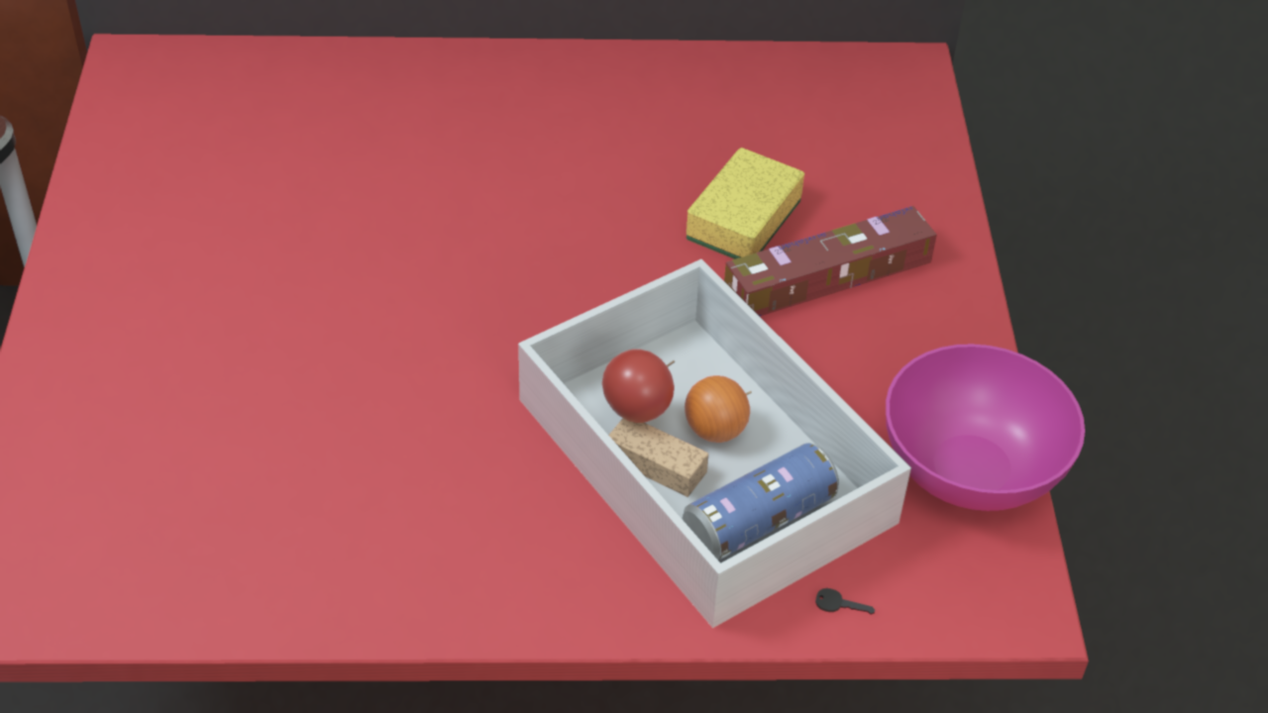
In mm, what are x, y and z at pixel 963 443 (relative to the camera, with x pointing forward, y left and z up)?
(1653, -297, -78)

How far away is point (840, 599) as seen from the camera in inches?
60.28

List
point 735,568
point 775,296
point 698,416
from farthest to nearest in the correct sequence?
point 775,296
point 698,416
point 735,568

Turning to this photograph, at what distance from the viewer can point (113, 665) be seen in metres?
1.476

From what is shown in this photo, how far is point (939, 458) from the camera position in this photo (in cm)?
164.0

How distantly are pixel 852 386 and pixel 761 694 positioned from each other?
643 millimetres

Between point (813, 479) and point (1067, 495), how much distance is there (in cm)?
98.5

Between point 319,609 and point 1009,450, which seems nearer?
point 319,609

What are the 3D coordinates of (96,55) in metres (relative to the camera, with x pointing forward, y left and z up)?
(2.002, 0.587, 0.328)

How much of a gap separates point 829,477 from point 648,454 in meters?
0.159

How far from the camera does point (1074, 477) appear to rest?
2.466 m

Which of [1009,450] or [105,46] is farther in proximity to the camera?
[105,46]

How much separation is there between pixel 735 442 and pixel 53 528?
1.953 ft

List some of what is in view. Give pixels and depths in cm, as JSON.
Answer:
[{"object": "key", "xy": [838, 602], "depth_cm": 152.9}, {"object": "box", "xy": [831, 260], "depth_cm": 175.8}]

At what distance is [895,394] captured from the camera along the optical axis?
1.620m

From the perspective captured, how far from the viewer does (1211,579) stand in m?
2.356

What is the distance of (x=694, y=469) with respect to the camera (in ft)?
5.208

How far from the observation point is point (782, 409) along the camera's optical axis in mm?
1674
